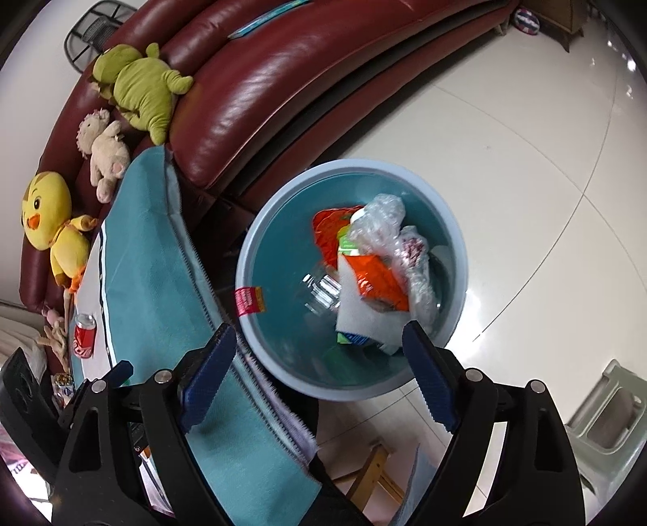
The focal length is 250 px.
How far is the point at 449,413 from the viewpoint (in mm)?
61

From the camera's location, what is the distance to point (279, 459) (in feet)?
0.561

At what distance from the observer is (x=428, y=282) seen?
0.238m

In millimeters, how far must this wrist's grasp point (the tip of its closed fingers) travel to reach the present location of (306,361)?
152

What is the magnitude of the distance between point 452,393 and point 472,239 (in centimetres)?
60.4

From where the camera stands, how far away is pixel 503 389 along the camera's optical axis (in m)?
0.063

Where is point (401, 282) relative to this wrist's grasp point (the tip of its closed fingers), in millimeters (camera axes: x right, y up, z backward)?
(82, 15, -114)

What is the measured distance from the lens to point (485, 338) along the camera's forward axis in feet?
1.585

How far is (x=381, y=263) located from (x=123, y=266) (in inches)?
15.41

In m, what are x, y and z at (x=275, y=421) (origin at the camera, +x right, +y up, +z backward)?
(-0.041, -0.150, -0.195)

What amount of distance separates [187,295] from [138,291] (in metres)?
0.088

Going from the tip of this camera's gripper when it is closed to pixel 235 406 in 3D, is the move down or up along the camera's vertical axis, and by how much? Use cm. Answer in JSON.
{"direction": "down", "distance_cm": 10.1}

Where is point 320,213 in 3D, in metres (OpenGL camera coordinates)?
(0.000, 0.060, -0.315)

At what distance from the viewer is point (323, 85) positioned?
0.462 m

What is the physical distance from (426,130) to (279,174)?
0.488m

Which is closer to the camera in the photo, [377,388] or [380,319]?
[377,388]

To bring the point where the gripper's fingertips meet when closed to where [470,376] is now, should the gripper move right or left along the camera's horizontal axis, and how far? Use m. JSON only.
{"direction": "right", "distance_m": 0.050}

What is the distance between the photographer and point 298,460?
177 mm

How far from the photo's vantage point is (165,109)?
20.89 inches

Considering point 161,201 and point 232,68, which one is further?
point 232,68

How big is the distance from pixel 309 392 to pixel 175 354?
141 millimetres

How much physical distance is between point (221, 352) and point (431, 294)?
21.0cm

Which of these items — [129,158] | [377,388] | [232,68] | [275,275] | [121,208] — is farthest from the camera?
[129,158]

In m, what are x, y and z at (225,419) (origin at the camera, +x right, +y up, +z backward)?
(-0.089, -0.149, -0.186)

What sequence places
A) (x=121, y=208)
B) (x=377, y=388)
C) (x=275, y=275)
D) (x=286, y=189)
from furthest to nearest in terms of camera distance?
(x=121, y=208)
(x=275, y=275)
(x=286, y=189)
(x=377, y=388)

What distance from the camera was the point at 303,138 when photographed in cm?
57.6

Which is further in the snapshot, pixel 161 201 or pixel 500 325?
pixel 500 325
